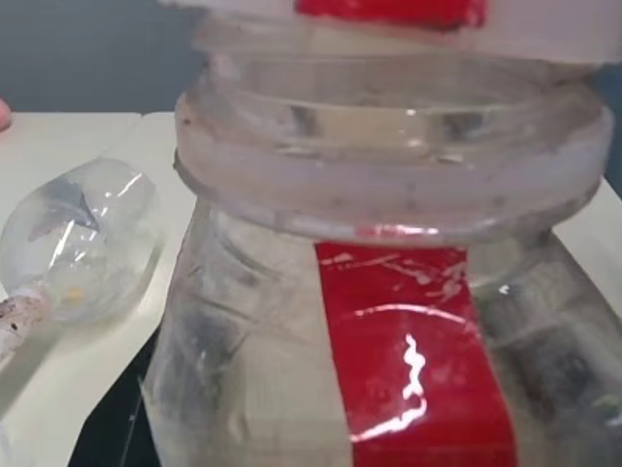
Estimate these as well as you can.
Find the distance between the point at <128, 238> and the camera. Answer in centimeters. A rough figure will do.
The camera is 33 cm from the point at <128, 238>.
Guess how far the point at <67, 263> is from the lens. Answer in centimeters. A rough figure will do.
It's about 30 cm away.
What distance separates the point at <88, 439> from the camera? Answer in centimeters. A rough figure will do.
The point at <88, 439> sits about 6 cm away.
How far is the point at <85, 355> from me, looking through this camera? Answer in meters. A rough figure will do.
About 0.30 m.
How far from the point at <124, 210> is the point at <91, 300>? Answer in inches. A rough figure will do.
About 2 in, straight-line.
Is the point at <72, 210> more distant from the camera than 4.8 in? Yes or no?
yes
